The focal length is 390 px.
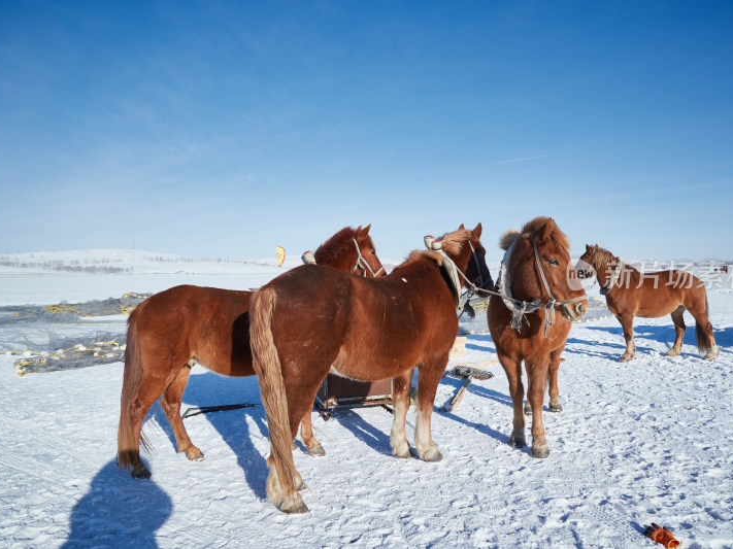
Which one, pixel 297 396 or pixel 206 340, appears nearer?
pixel 297 396

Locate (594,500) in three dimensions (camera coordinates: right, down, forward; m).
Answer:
(1.85, 1.84, 3.12)

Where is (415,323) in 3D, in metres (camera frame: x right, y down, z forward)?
(0.46, 0.46, 3.59)

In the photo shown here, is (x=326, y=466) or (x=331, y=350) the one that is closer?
(x=331, y=350)

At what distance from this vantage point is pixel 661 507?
296 centimetres

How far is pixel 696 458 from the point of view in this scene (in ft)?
12.3

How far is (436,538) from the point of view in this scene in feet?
8.92

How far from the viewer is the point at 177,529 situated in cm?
294

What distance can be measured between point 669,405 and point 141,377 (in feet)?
21.8

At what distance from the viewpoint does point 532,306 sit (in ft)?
12.4

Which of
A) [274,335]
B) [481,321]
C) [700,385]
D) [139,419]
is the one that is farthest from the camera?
[481,321]

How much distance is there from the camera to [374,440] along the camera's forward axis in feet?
15.2

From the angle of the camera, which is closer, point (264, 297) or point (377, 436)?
point (264, 297)

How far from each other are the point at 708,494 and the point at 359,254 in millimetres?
3942

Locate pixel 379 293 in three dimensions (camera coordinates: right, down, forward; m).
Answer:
(0.12, 0.17, 3.45)

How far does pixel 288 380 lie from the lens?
3.09 meters

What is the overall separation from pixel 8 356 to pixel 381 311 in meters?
9.99

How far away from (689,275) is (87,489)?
11.2 meters

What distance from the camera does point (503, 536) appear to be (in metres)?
2.71

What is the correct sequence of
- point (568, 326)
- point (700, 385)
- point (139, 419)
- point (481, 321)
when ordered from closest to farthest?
point (139, 419) → point (568, 326) → point (700, 385) → point (481, 321)

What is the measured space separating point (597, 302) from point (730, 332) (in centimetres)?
755

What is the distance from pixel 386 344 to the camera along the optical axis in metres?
3.39

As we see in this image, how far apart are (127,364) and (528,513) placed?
374cm
